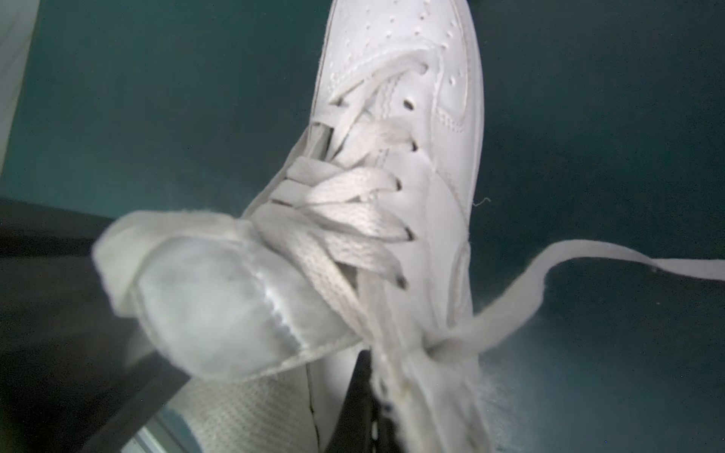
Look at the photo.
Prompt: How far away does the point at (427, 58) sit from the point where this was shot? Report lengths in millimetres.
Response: 104

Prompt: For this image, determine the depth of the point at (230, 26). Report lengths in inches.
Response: 8.5

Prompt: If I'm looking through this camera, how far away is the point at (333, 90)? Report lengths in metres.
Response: 0.113

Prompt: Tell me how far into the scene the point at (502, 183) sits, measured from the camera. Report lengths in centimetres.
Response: 14.2

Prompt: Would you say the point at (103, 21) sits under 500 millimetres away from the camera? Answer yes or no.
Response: yes

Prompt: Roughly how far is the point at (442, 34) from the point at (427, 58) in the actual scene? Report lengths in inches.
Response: 0.6

